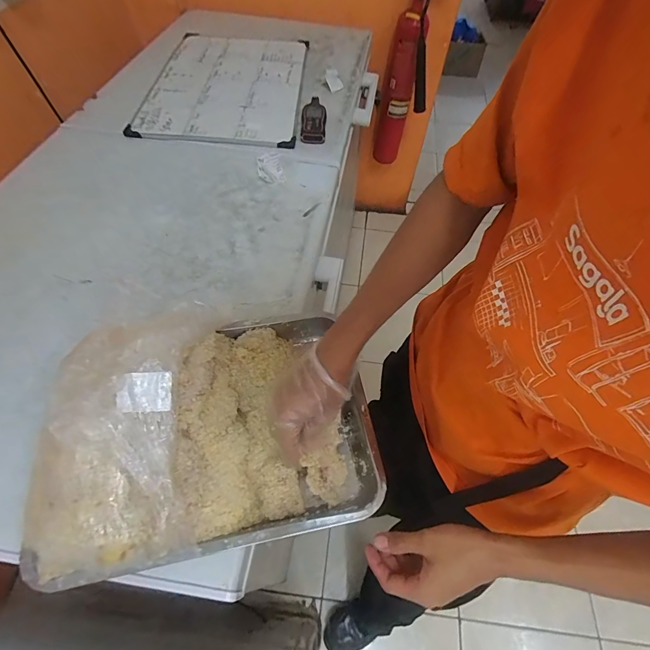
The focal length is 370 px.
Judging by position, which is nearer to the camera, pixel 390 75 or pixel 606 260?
pixel 606 260

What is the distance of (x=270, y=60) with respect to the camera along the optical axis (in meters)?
1.15

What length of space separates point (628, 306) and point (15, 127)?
136.1 cm

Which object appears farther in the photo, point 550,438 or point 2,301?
point 2,301

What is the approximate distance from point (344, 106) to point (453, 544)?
3.381 ft

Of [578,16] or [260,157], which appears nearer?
[578,16]

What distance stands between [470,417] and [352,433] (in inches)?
6.14

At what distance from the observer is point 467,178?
1.194 ft

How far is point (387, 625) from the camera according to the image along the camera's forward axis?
974 mm

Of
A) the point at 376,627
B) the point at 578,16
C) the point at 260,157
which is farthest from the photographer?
the point at 376,627

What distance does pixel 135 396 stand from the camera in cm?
37.7

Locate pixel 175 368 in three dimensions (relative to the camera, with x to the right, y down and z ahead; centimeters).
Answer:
(-16.3, 4.8, 40.9)

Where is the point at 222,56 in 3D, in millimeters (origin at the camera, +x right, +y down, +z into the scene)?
(-312, -820, 1147)

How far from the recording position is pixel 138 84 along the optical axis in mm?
953

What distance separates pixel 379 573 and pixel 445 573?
0.08m

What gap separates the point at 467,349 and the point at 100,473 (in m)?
0.42

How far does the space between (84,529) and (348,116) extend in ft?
3.44

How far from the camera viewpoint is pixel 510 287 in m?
0.32

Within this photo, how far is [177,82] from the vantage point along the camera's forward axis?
0.99 metres

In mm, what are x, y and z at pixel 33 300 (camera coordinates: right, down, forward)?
(-458, -38, 599)

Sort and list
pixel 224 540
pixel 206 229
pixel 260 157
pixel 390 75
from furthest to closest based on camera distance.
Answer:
pixel 390 75
pixel 260 157
pixel 206 229
pixel 224 540

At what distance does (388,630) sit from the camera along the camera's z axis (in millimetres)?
974

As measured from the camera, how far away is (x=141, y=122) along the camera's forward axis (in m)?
0.90
